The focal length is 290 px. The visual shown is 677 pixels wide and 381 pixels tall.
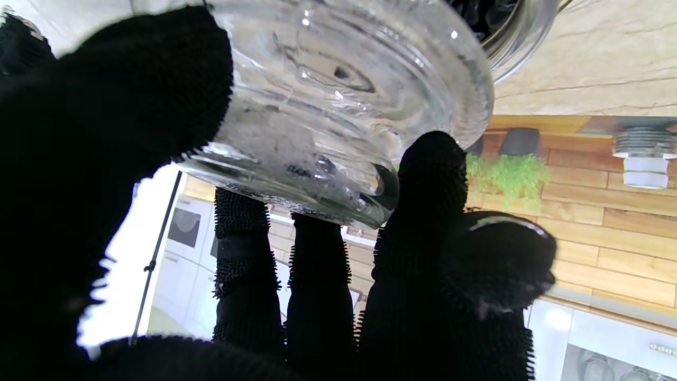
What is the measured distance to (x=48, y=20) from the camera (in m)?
0.439

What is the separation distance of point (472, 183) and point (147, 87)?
51.7 centimetres

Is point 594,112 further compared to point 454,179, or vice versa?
point 594,112

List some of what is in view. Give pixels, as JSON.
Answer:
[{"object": "beans", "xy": [486, 15]}]

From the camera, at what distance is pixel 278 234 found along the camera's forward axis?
2.360 feet

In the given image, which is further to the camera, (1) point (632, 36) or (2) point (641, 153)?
(2) point (641, 153)

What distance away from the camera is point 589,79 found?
275 millimetres

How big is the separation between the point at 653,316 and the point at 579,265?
8.5 centimetres

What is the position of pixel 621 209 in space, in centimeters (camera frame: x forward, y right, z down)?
(37.9, 38.7, 1.2)

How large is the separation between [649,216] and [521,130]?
199mm

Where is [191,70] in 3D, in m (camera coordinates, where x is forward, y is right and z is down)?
(0.061, -0.029, -0.027)

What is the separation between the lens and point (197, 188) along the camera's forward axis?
1.135 metres

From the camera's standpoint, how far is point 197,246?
3.365 ft

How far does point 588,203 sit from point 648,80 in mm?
196

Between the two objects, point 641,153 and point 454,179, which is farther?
point 641,153

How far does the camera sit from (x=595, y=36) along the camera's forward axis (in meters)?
0.228

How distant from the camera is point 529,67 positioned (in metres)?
0.281

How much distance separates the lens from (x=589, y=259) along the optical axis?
0.380 meters
